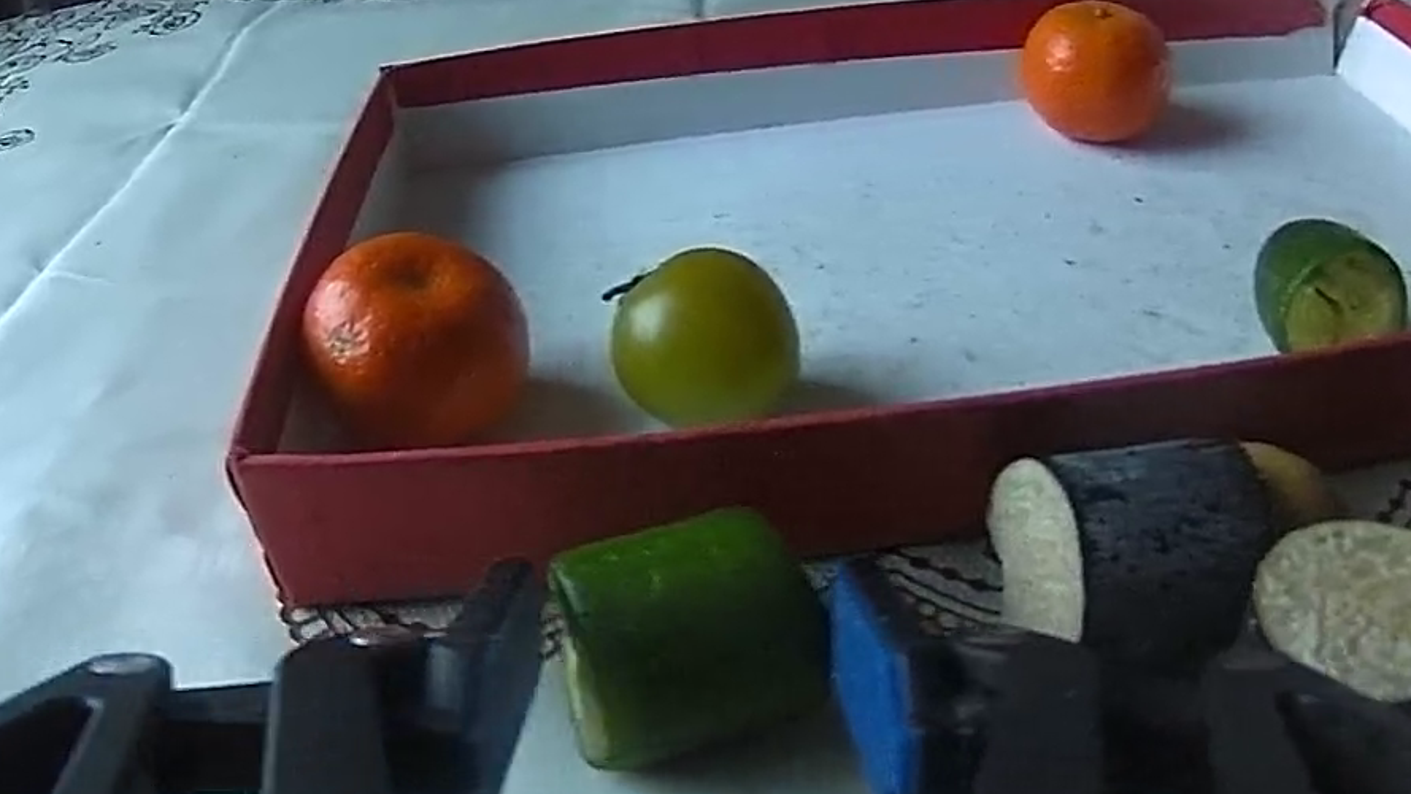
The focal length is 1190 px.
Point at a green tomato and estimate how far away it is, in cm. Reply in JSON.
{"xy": [702, 332], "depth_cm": 21.2}
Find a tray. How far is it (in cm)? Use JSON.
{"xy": [1002, 289], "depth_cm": 26.3}
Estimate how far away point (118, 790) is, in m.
0.074
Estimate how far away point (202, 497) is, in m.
0.224
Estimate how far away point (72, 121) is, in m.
0.433
